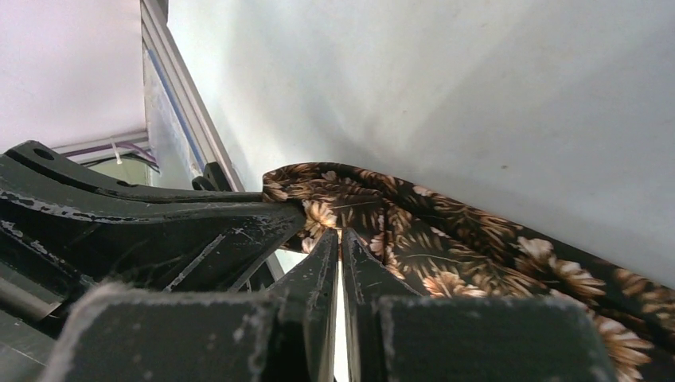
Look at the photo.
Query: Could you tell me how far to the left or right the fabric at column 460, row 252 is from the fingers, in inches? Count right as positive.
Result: +1.7
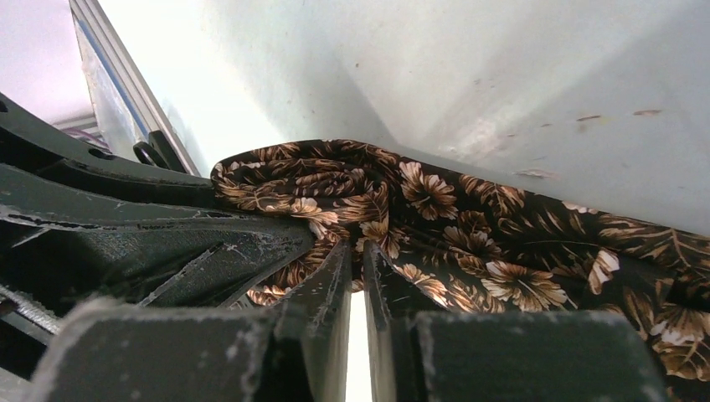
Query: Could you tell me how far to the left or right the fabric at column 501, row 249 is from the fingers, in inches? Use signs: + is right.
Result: +1.8
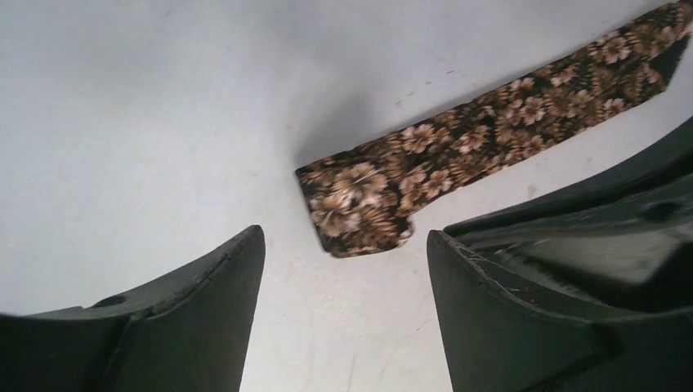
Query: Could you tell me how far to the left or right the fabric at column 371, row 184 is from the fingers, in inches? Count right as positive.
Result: +0.6
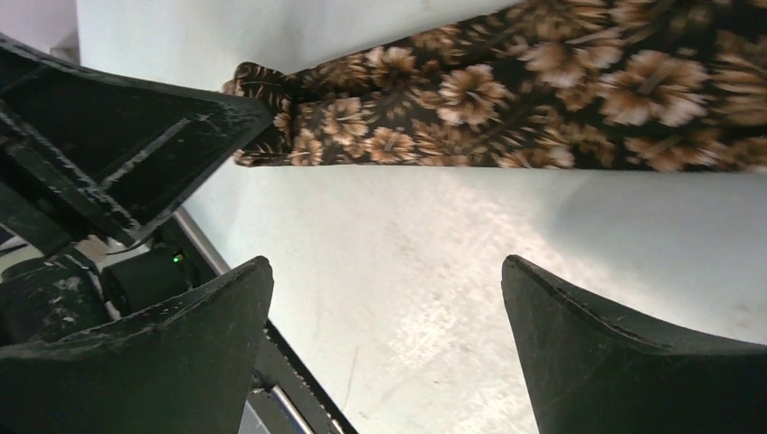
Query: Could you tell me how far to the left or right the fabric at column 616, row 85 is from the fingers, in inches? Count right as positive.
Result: +2.8
